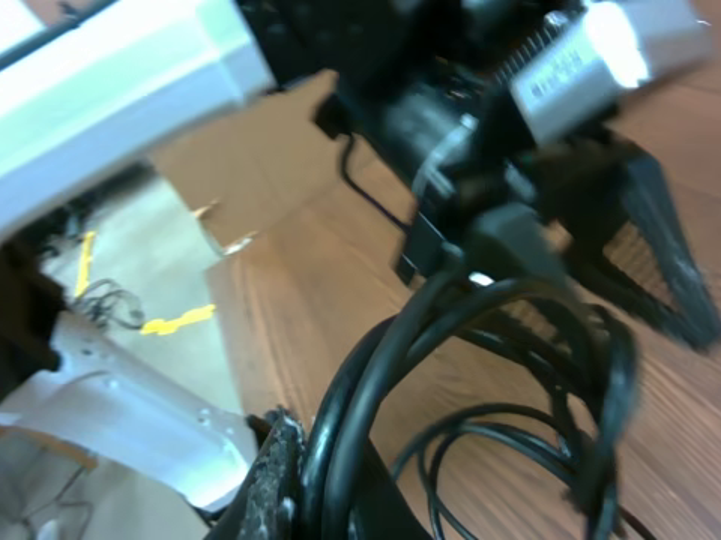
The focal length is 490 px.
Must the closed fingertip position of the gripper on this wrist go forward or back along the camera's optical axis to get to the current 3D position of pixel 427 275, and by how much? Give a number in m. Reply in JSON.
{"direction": "forward", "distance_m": 0.115}

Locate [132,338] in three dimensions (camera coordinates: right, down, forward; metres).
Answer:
(-1.153, 0.346, 2.406)

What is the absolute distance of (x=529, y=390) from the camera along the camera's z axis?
1.724ft

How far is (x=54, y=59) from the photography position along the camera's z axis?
0.604 ft

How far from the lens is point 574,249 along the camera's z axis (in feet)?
0.77

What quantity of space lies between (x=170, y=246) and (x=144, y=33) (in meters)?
2.89

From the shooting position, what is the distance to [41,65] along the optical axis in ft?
0.60

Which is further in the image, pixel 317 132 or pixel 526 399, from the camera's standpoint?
pixel 317 132

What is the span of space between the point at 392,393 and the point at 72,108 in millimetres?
477

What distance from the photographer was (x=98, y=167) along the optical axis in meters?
0.21

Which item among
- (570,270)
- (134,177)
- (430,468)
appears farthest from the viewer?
(134,177)

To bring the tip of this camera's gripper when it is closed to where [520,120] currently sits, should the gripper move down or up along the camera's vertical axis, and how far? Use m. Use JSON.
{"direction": "up", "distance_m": 0.089}

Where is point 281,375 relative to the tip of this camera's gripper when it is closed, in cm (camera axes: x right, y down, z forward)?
(-10.5, 11.3, 58.1)

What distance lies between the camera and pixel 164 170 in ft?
2.62

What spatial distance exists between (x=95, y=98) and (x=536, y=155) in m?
0.18

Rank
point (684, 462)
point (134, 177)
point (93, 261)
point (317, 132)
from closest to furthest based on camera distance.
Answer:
point (684, 462) → point (317, 132) → point (93, 261) → point (134, 177)

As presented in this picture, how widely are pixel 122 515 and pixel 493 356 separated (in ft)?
5.73

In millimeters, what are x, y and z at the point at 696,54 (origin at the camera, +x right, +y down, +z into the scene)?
(102, -66, 152)

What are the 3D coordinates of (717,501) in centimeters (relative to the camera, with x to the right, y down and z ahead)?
(28.7, 18.7, 40.5)

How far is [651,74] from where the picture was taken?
145mm

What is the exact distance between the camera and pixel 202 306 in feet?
7.71

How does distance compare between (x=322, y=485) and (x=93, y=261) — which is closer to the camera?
(x=322, y=485)

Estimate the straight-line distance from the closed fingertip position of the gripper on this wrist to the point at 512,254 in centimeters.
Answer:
10.2

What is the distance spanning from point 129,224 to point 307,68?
11.548ft

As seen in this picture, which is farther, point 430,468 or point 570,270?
point 430,468

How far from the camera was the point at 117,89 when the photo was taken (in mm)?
191

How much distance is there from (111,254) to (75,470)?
5.138 ft
